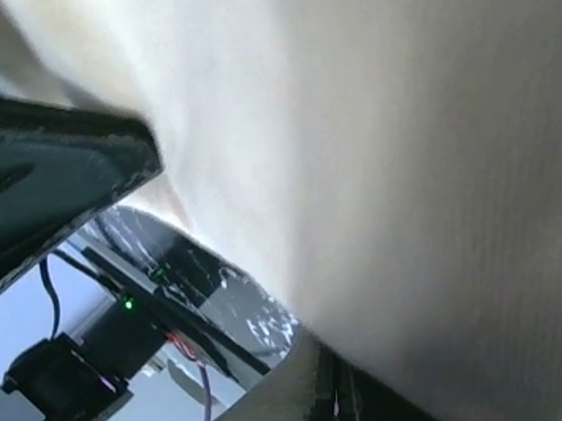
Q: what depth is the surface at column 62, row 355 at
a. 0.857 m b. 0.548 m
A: b
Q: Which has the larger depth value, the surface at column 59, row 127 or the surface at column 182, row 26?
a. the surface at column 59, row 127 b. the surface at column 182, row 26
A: a
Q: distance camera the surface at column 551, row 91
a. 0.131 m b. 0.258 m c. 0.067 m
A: c
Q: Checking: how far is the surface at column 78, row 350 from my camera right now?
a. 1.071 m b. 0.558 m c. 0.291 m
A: b
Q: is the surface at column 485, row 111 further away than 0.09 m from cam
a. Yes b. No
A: b
